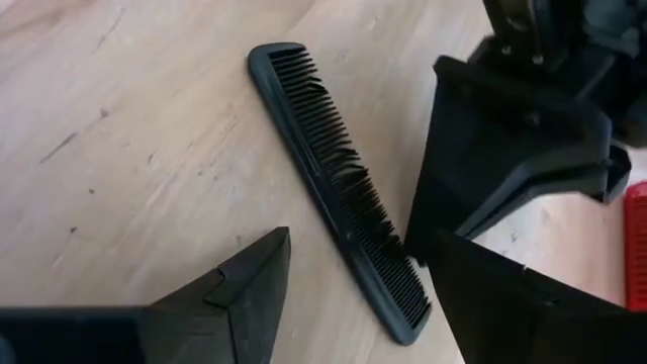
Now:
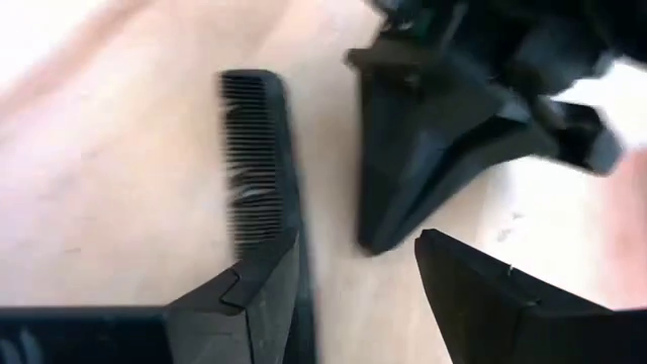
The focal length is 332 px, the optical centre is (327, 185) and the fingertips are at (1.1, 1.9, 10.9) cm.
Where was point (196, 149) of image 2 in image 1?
[227, 125]
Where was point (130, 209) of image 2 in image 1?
[146, 189]
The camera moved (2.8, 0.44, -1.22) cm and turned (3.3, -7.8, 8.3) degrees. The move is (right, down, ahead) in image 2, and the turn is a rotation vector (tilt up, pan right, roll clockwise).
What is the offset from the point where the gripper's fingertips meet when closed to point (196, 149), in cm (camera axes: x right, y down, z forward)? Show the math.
In image 1: (227, 125)
Lens distortion: small
Corrected for the turn = (227, 125) rotated by (-3.3, 7.8, -8.3) degrees = (269, 157)
Shift in x = 269 - 196 = 73 px
Pixels from centre = 269 - 327 = -58 px
Depth = (focal length * move right - pixels from centre * move ahead) / shift = (332 * 2.8 - (-58) * (-1.22)) / 73 = (929.6 - 70.76) / 73 = 858.84 / 73 = 11.8 cm
Right of the camera = (x - centre x) * depth / focal length = (196 - 327) * 11.8 / 332 = -4.7 cm
Down from the camera = (y - centre y) * depth / focal length = (149 - 185) * 11.8 / 332 = -1.3 cm
From the fingertips = (right, down, depth) - fingertips = (-4.7, -1.3, 11.8) - (1.1, 1.9, 10.9) = (-5.8, -3.2, 0.9) cm
Would closing now pinch that exact spot? no
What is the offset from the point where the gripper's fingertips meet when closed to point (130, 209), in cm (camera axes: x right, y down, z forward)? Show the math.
In image 1: (146, 189)
Lens distortion: small
Corrected for the turn = (146, 189) rotated by (-3.3, 7.8, -8.3) degrees = (204, 229)
Shift in x = 204 - 130 = 74 px
Pixels from centre = 204 - 327 = -123 px
Depth = (focal length * move right - pixels from centre * move ahead) / shift = (332 * 2.8 - (-123) * (-1.22)) / 74 = (929.6 - 150.06) / 74 = 779.54 / 74 = 10.5 cm
Right of the camera = (x - centre x) * depth / focal length = (130 - 327) * 10.5 / 332 = -6.2 cm
Down from the camera = (y - centre y) * depth / focal length = (209 - 185) * 10.5 / 332 = 0.8 cm
From the fingertips = (right, down, depth) - fingertips = (-6.2, 0.8, 10.5) - (1.1, 1.9, 10.9) = (-7.3, -1.1, -0.4) cm
Would closing now pinch that exact spot? no
